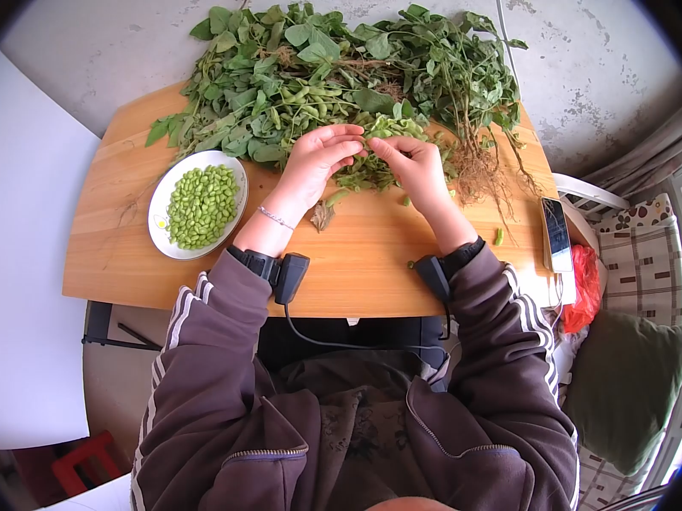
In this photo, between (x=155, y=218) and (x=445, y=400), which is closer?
(x=445, y=400)

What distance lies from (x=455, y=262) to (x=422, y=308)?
0.278 feet

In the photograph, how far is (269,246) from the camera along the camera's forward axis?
32.5 centimetres

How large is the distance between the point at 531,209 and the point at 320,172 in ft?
1.365

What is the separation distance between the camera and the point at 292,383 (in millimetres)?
427

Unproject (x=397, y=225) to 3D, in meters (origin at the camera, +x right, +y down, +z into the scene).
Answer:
(0.088, -0.048, 0.405)

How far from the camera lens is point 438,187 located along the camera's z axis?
1.040 feet

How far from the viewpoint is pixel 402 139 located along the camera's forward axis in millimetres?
315

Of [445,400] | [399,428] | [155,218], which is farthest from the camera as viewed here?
[155,218]

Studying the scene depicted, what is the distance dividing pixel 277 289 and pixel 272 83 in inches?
13.48

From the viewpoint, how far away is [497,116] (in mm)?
407

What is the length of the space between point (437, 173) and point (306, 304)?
0.839 feet

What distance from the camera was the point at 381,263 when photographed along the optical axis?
1.263ft

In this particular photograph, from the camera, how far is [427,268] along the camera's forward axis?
1.156 feet

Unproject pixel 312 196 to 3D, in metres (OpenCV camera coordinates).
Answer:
(-0.037, -0.078, 0.340)

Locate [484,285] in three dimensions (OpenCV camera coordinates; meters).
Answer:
(0.190, 0.038, 0.308)

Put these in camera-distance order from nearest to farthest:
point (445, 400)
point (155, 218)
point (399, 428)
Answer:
point (399, 428)
point (445, 400)
point (155, 218)

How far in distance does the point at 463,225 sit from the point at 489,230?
0.126m

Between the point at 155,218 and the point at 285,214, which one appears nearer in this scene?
the point at 285,214

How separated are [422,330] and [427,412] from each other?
28.1cm

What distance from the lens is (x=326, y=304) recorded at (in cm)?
36.5

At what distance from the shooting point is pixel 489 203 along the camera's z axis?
16.38 inches

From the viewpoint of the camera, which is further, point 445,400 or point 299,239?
point 299,239
